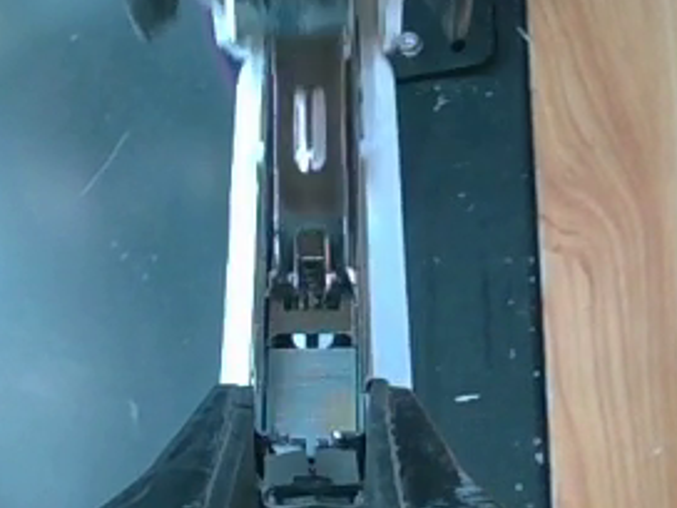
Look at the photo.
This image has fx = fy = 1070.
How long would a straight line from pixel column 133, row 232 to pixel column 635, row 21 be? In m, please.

~0.238m.

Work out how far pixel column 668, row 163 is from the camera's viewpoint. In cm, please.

~41.9cm.

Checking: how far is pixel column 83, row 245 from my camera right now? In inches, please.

~19.7in.

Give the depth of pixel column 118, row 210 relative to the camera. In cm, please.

~50.0cm.

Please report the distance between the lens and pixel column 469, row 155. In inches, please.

~17.6in.

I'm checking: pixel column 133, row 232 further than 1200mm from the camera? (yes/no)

No.

